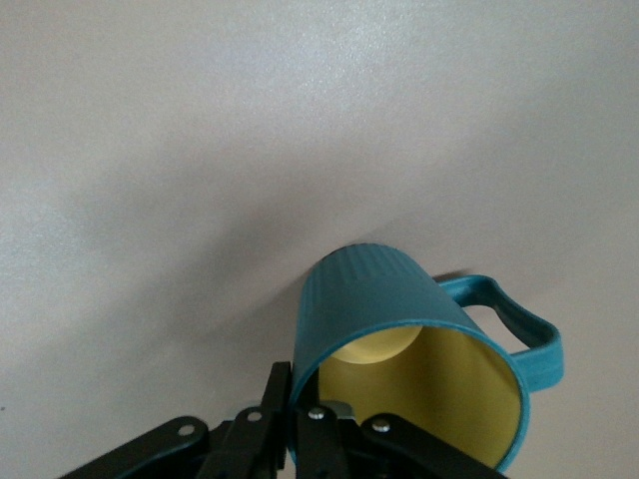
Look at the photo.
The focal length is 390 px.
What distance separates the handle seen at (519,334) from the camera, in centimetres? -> about 17.7 centimetres
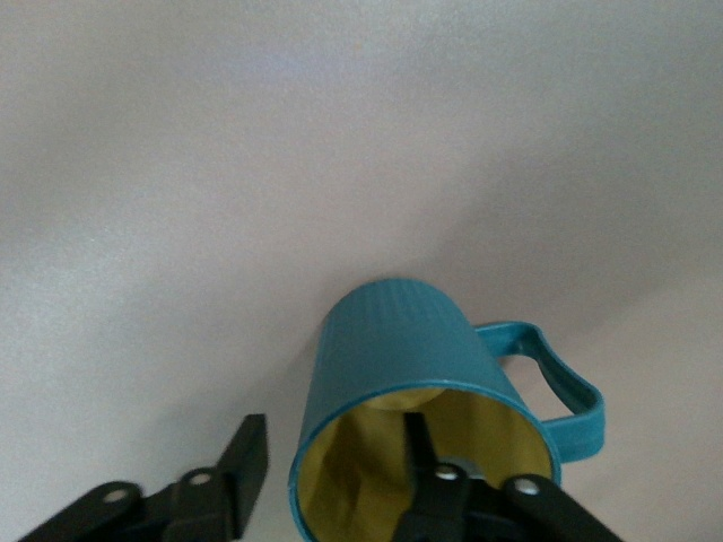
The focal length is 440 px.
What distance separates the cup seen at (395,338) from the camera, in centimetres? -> about 15.1 centimetres
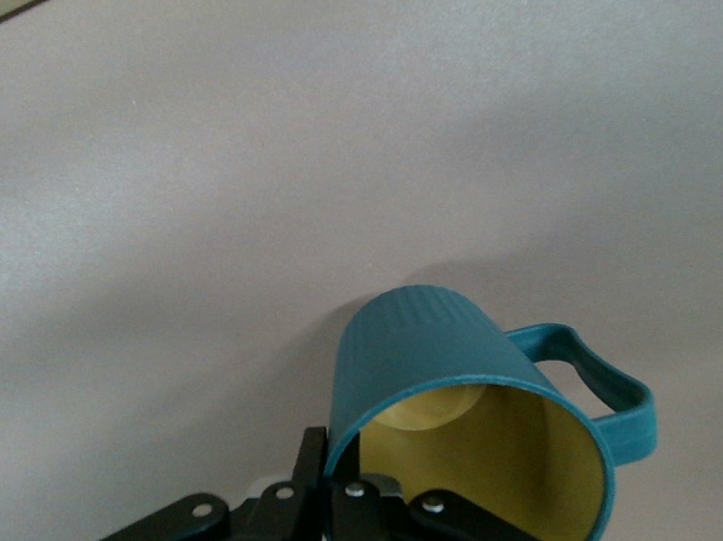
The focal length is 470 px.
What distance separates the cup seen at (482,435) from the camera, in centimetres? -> about 20.5 centimetres
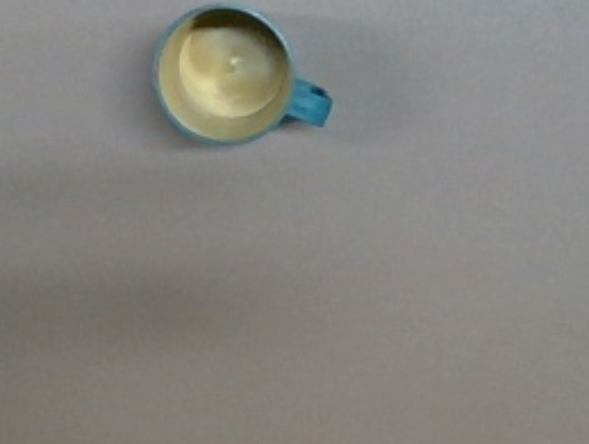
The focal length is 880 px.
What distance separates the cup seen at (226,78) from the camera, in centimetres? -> about 59.6 centimetres
